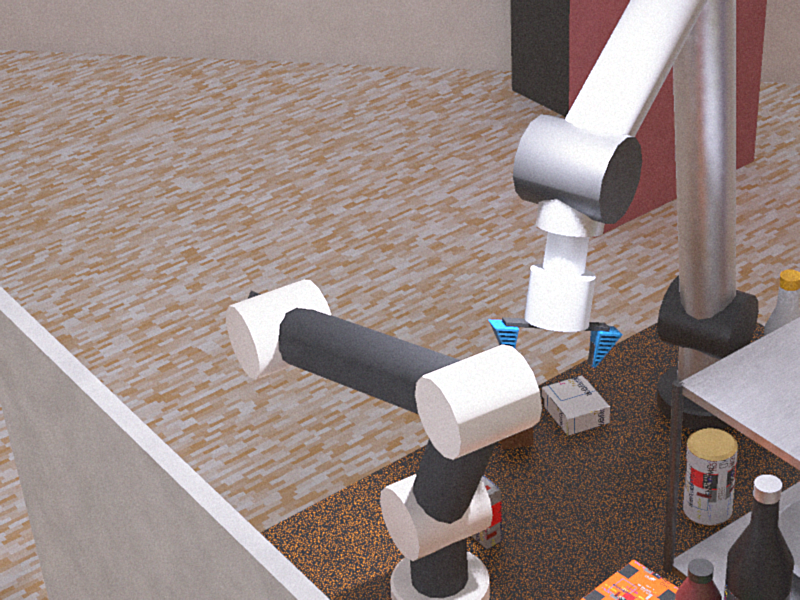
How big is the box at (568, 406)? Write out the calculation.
Physical size: about 7.8 cm
Edges: (550, 412), (601, 397)
Size in pixels = sqrt((601 - 550)^2 + (412 - 397)^2) = 53 px
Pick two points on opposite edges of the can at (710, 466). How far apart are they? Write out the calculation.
Physical size: about 13.1 cm
Edges: (706, 524), (713, 429)
Size in pixels = sqrt((713 - 706)^2 + (524 - 429)^2) = 95 px
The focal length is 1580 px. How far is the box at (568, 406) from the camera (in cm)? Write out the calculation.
Distance from the camera = focal length * physical size / size in pixels = 1580 * 7.8 / 53 = 232.5 cm
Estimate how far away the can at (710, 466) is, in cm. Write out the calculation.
Distance from the camera = focal length * physical size / size in pixels = 1580 * 13.1 / 95 = 217.9 cm
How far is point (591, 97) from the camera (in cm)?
179.7
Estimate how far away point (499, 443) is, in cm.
232.1
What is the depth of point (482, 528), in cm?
197.4
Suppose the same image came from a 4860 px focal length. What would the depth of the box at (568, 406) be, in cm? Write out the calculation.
Distance from the camera = focal length * physical size / size in pixels = 4860 * 7.8 / 53 = 715.2 cm
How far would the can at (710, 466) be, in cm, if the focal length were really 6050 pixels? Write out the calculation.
Distance from the camera = focal length * physical size / size in pixels = 6050 * 13.1 / 95 = 834.3 cm
